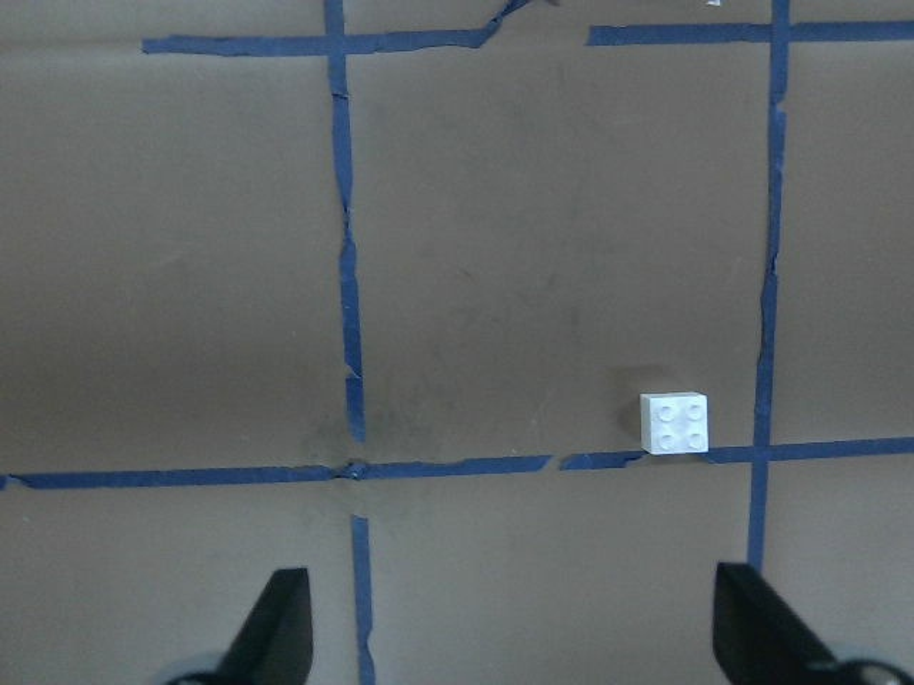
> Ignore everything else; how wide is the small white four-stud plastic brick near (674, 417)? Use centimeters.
Approximately 3.5 cm.
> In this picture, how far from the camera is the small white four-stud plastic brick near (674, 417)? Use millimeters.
Approximately 365 mm.
